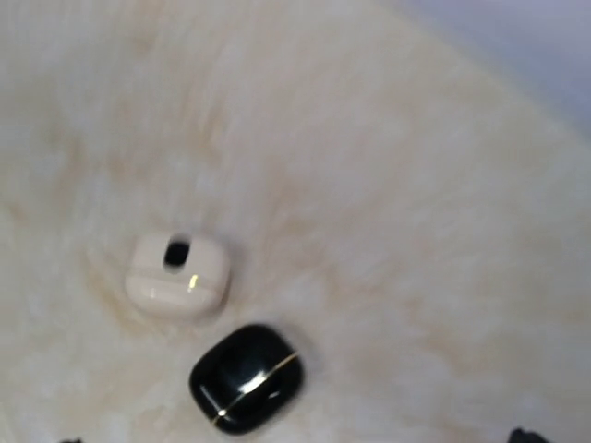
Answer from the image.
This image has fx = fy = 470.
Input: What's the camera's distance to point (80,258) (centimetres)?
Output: 26.1
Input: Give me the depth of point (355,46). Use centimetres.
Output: 34.9
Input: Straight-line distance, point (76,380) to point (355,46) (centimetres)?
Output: 29.9
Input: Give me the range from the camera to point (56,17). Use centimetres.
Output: 36.8
